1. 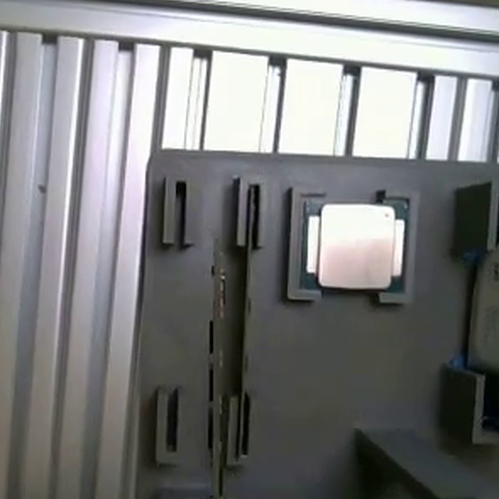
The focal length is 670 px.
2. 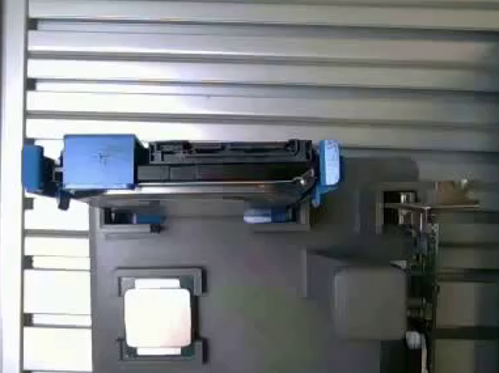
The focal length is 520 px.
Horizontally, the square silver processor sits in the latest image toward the left.
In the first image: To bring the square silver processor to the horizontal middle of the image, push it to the left.
